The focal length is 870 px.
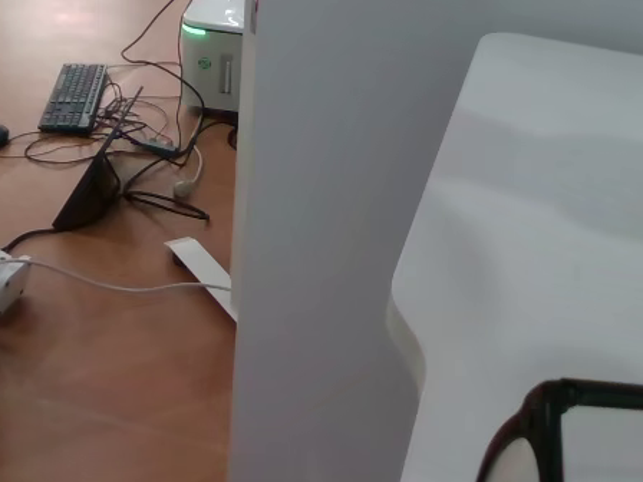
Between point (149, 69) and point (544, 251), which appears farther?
point (149, 69)

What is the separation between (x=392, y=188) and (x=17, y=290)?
1078 mm

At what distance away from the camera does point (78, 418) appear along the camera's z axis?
143.0 cm

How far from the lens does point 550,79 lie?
57.4cm

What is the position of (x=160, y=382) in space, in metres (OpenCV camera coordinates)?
(-0.284, 0.249, 1.521)

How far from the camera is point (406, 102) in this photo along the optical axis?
2.337 ft

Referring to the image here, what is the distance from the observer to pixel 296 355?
91.5 centimetres

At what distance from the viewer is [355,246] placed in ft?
2.655

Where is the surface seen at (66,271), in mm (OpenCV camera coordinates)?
(-509, 62, 1721)

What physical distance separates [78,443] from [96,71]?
139.0 centimetres

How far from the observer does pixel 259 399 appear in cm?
97.3

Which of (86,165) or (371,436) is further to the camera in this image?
(86,165)

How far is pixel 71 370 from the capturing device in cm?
151.1

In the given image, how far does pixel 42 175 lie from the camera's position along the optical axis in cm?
205.1

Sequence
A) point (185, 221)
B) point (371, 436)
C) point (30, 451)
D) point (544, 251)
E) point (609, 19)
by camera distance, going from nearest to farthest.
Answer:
point (544, 251)
point (609, 19)
point (371, 436)
point (30, 451)
point (185, 221)

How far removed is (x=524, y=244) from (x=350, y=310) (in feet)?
1.480

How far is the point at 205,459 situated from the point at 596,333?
1118mm

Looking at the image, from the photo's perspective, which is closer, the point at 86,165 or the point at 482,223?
the point at 482,223

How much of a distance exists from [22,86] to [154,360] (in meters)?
1.184

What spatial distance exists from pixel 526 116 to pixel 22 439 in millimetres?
1114

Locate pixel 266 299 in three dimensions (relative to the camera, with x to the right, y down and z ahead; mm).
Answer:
(-56, 59, 879)

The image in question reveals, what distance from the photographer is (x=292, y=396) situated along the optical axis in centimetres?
95.4

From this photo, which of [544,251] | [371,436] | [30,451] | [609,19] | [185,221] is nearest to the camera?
[544,251]
